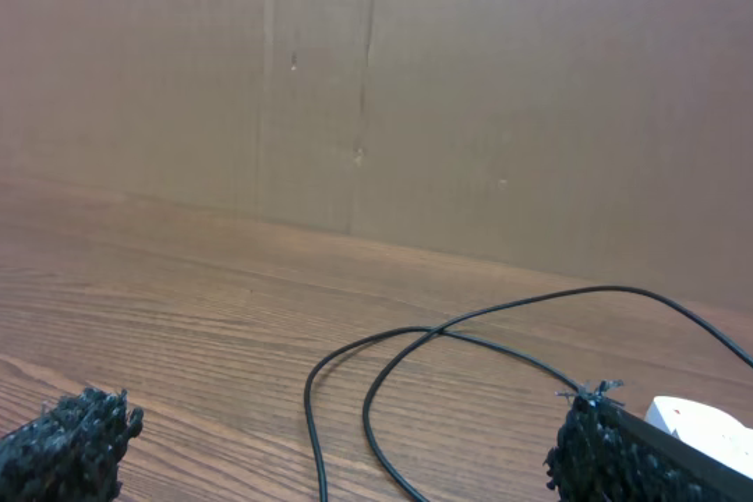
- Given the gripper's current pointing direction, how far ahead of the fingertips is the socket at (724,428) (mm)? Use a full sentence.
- The approach-axis offset between the TCP and the socket at (724,428) is 174 millimeters.
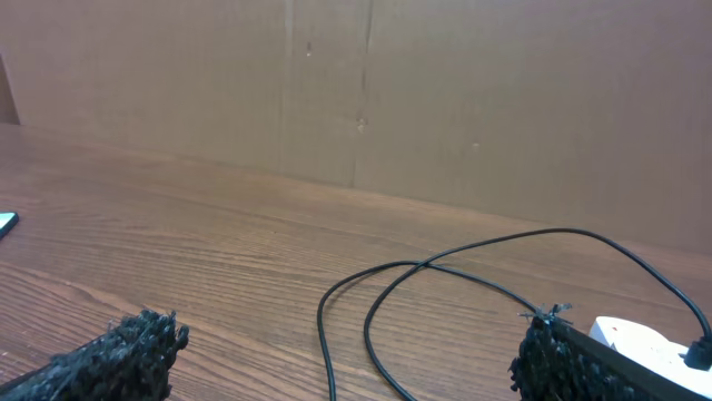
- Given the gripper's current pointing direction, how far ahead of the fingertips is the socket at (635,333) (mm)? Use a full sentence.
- The approach-axis offset between the TCP and the socket at (635,333) is 183 millimeters.
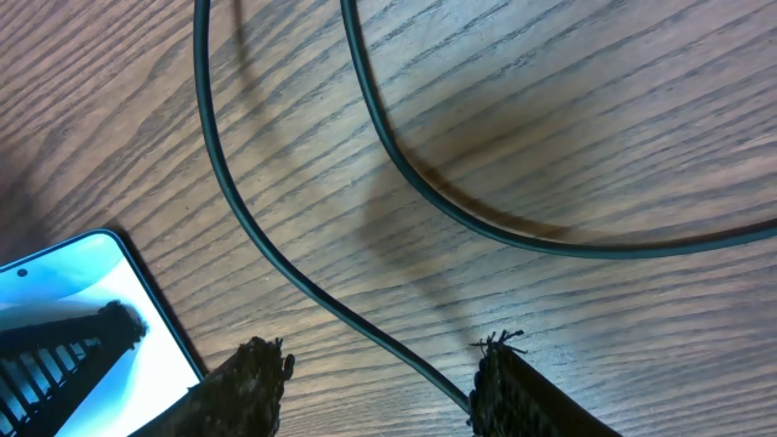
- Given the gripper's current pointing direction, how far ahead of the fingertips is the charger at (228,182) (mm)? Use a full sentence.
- The approach-axis offset between the TCP and the charger at (228,182) is 58 millimeters.
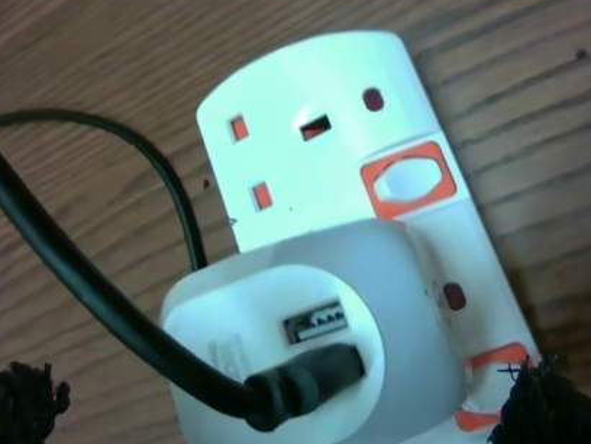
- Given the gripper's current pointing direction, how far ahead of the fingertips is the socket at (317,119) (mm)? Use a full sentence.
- The approach-axis offset between the TCP and the socket at (317,119) is 58 millimeters.
